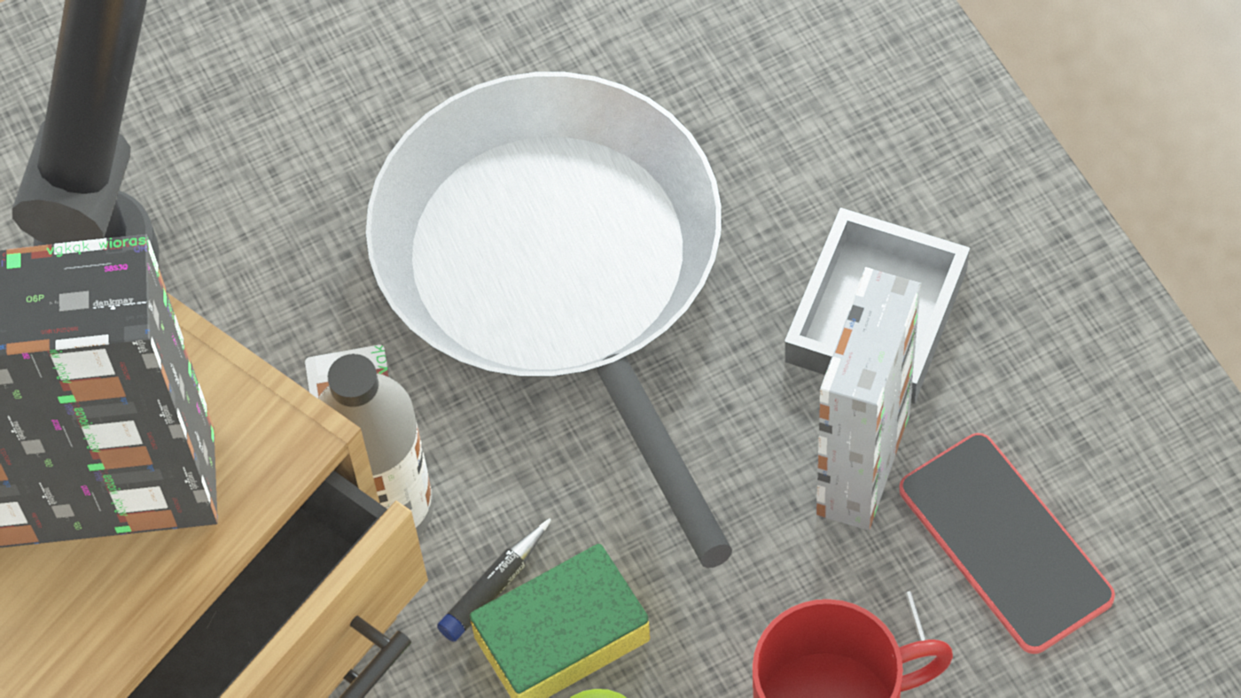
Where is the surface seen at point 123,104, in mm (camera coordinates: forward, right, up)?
(1899, -311, 153)

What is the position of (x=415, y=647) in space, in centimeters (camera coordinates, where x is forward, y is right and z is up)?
(195.2, -13.2, -19.2)

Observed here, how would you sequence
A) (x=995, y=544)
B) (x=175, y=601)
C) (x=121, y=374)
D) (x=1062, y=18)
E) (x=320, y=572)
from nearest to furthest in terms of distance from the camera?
(x=121, y=374) → (x=175, y=601) → (x=320, y=572) → (x=995, y=544) → (x=1062, y=18)

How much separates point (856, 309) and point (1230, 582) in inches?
12.46

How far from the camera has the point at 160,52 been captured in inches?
86.02

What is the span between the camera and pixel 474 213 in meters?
2.103

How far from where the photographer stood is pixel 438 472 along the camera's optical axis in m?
2.012

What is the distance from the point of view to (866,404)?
1.828 m

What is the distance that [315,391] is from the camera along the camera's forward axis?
6.708 feet

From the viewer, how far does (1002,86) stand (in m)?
2.140

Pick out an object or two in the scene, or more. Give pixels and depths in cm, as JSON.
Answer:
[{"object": "pan", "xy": [553, 244], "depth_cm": 208.9}]

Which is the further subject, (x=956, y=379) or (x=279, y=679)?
(x=956, y=379)

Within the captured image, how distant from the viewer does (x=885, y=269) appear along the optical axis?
2069 mm

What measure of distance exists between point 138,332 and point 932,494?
63.3 centimetres

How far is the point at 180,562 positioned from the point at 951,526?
524 mm

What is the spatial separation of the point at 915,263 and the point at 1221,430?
0.235 meters

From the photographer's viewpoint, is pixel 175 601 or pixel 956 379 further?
pixel 956 379

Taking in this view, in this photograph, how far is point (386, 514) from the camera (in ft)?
5.741
